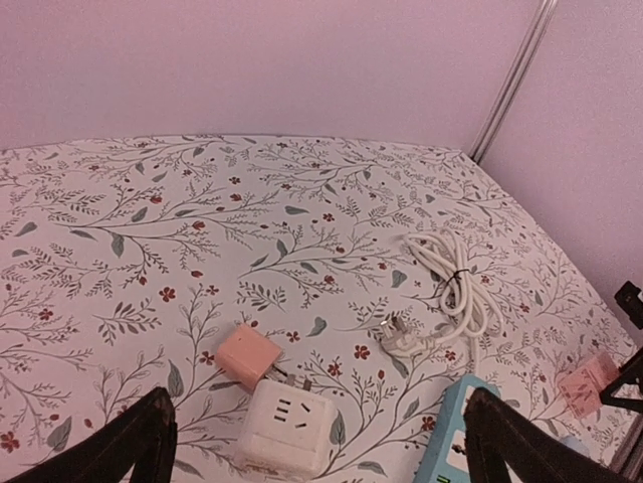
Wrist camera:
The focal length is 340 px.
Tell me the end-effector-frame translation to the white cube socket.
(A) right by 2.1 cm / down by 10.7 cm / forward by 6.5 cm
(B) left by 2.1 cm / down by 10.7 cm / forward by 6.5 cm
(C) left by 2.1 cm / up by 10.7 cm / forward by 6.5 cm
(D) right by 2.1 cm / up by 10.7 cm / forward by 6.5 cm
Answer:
(B) left by 2.1 cm / down by 10.7 cm / forward by 6.5 cm
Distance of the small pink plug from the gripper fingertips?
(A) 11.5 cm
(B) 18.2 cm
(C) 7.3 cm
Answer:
(B) 18.2 cm
